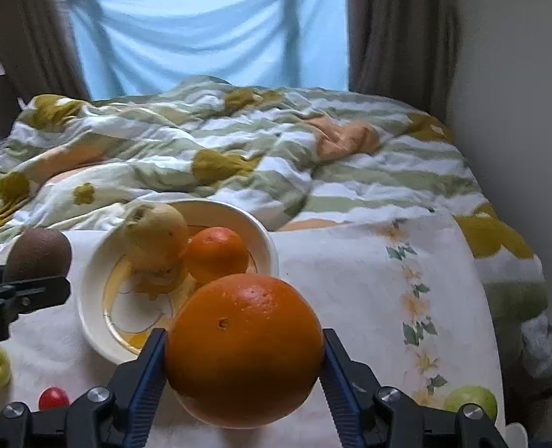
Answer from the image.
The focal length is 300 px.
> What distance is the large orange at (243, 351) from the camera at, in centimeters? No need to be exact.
roughly 9 centimeters
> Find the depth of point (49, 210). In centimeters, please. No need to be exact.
roughly 64 centimeters
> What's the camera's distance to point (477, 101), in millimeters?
roughly 860 millimeters
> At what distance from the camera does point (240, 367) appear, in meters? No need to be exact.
roughly 0.08 meters
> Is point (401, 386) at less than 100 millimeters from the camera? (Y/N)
N
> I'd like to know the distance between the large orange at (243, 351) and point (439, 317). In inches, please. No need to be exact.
roughly 10 inches
